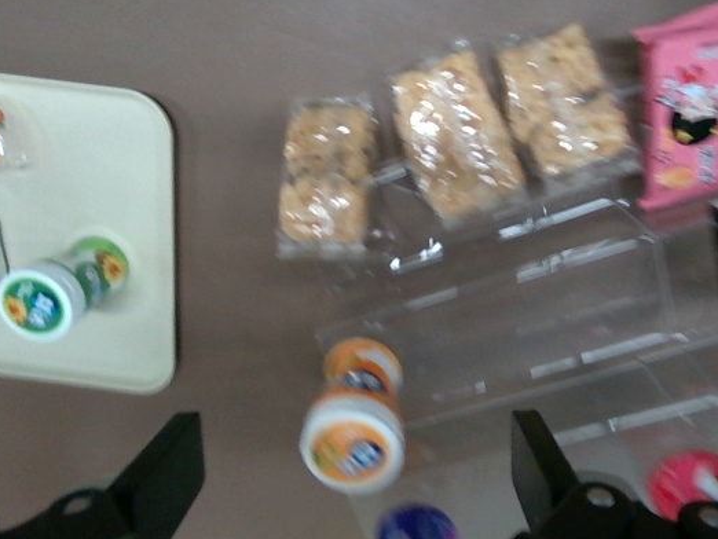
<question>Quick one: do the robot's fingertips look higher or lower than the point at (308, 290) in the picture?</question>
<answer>Lower.</answer>
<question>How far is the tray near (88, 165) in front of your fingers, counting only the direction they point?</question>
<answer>Around 279 millimetres.</answer>
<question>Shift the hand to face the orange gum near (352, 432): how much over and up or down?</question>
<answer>Left 14 millimetres, then down 70 millimetres.</answer>
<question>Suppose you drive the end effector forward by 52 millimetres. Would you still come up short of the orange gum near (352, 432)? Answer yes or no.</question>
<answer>Yes.</answer>
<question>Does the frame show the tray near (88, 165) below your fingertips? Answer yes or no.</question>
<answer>No.</answer>
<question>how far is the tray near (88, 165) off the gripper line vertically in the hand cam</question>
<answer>Up 74 millimetres.</answer>
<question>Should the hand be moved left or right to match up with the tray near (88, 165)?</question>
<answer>Left.</answer>
